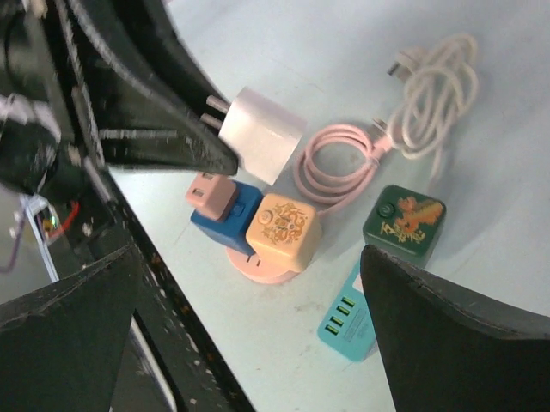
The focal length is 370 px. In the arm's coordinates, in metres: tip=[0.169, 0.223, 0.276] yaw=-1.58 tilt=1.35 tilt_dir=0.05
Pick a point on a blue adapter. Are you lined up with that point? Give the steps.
Blue adapter: pixel (227, 215)
Spot straight below the gripper: (321, 331)
Error right in the picture ~ -0.076 m
Error up in the picture ~ 0.106 m
Picture right, in the arm's axes = (cos(yaw), sin(yaw)) = (cos(-1.58), sin(-1.58)) = (-0.009, -1.000)
Picture up, in the arm's axes = (-sin(yaw), cos(yaw)) = (1.000, -0.009)
Move = error right * picture right + error up * picture up = -0.076 * (-0.009, -1.000) + 0.106 * (1.000, -0.009) = (0.107, 0.075) m
Goal = tip + move = (0.169, 0.223) + (0.107, 0.075) = (0.276, 0.298) m
Length of the move = sqrt(0.107**2 + 0.075**2) = 0.131 m
Lined up (within 0.02 m)? 0.131 >= 0.02, so no
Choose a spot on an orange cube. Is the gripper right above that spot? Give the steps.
Orange cube: pixel (283, 232)
Spot straight below the gripper: (321, 331)
Error right in the picture ~ -0.022 m
Error up in the picture ~ 0.083 m
Picture right, in the arm's axes = (cos(yaw), sin(yaw)) = (cos(-1.58), sin(-1.58)) = (-0.009, -1.000)
Picture up, in the arm's axes = (-sin(yaw), cos(yaw)) = (1.000, -0.009)
Move = error right * picture right + error up * picture up = -0.022 * (-0.009, -1.000) + 0.083 * (1.000, -0.009) = (0.083, 0.021) m
Goal = tip + move = (0.169, 0.223) + (0.083, 0.021) = (0.252, 0.244) m
Length of the move = sqrt(0.083**2 + 0.021**2) = 0.086 m
Lined up (within 0.02 m)? 0.086 >= 0.02, so no
